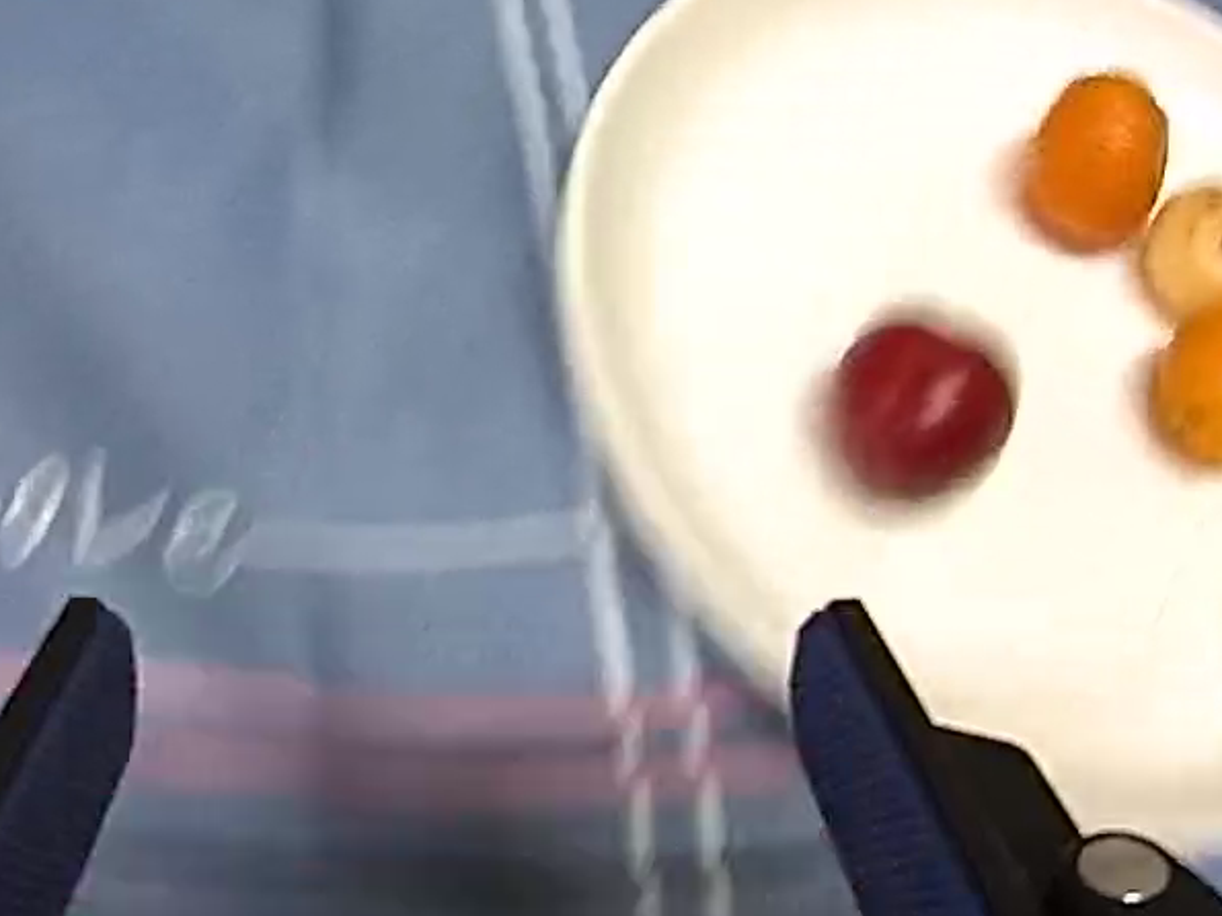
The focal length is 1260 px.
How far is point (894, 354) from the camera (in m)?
0.241
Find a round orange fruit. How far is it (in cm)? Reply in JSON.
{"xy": [1101, 161], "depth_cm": 27.7}
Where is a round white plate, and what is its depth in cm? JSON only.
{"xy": [748, 79], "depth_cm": 31.1}
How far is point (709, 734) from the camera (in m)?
0.233
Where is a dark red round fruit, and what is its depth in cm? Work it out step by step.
Position in the image: (923, 407)
Edge pixels: (892, 501), (944, 327)
Apparent size = sqrt((944 - 892)^2 + (501 - 327)^2) = 182 px
Physical size: about 3.6 cm
Depth = focal length * physical size / apparent size = 1260 * 3.6 / 182 = 24.9 cm
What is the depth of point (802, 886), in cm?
21.6
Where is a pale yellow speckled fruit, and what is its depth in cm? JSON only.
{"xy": [1214, 247], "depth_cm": 26.8}
